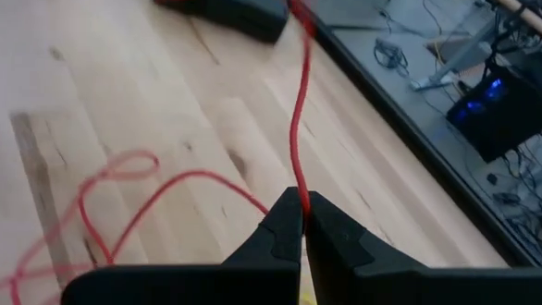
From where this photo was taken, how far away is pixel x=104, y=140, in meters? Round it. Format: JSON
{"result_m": 0.22}
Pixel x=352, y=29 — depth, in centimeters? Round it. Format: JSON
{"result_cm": 245}
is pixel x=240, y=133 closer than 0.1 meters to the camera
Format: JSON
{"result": false}
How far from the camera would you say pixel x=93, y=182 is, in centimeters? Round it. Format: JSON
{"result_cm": 20}
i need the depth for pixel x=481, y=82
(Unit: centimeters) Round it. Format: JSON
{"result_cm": 205}
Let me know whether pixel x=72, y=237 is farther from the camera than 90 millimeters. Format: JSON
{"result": true}
